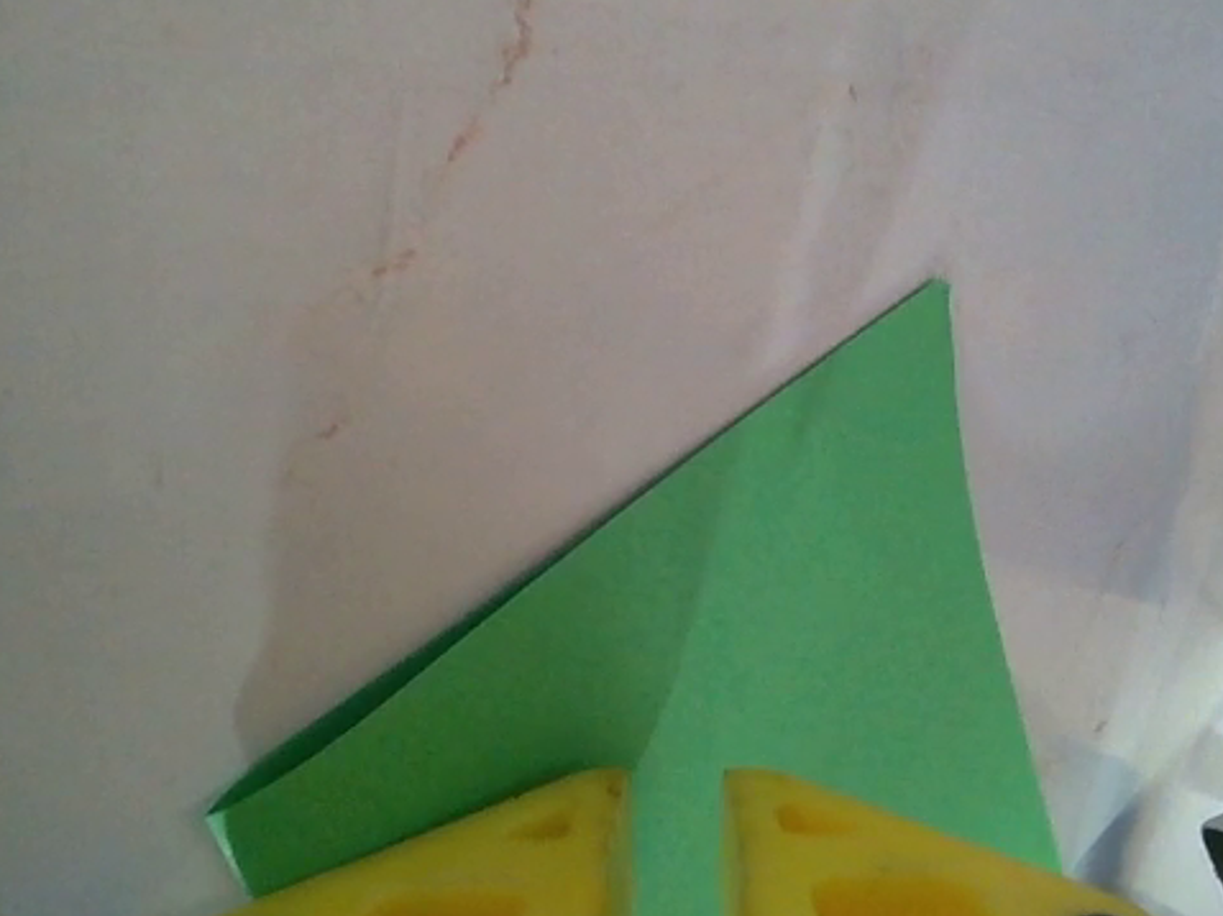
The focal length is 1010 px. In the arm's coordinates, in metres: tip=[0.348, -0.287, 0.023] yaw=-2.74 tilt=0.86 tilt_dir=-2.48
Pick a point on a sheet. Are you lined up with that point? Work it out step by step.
Sheet: pixel (832, 576)
Going straight down, the gripper lands at: (628, 798)
Gap right in the picture ≈ 0.034 m
Gap up in the picture ≈ 0.013 m
Picture right, in the arm's axes = (cos(yaw), sin(yaw)) = (cos(-2.74), sin(-2.74)) = (-0.920, -0.391)
Picture up, in the arm's axes = (-sin(yaw), cos(yaw)) = (0.391, -0.920)
Move = gap right × picture right + gap up × picture up = 0.034 × (-0.920, -0.391) + 0.013 × (0.391, -0.920) = (-0.026, -0.025) m
Target = tip + move = (0.348, -0.287) + (-0.026, -0.025) = (0.322, -0.312) m
Distance to move = √((-0.026)² + (-0.025)²) = 0.036 m
Lined up (within 0.02 m)? 0.036 ≥ 0.02, so no
